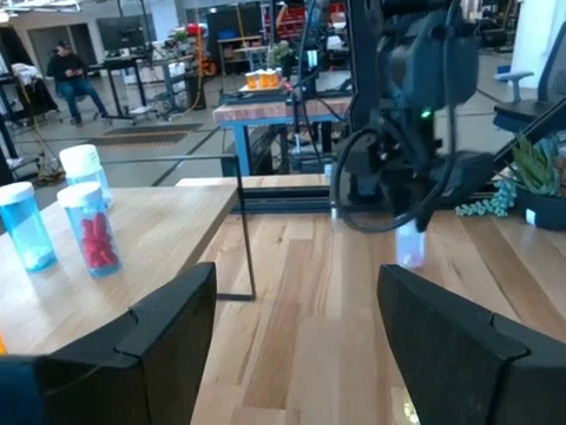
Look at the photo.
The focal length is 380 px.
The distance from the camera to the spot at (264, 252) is 56 centimeters.
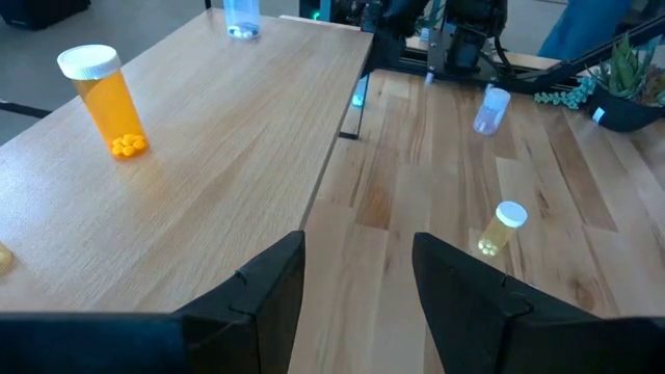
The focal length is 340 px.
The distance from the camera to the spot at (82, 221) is 17 centimeters.
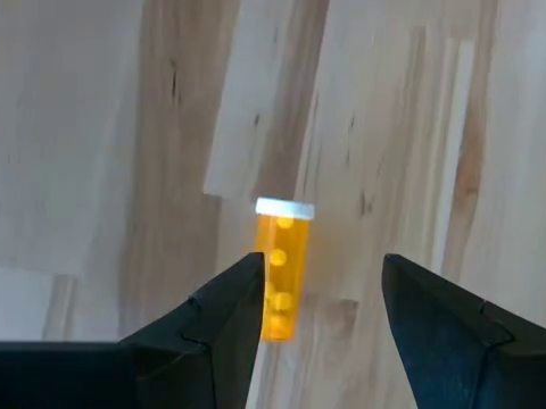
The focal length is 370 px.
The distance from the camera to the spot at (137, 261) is 18 centimeters.
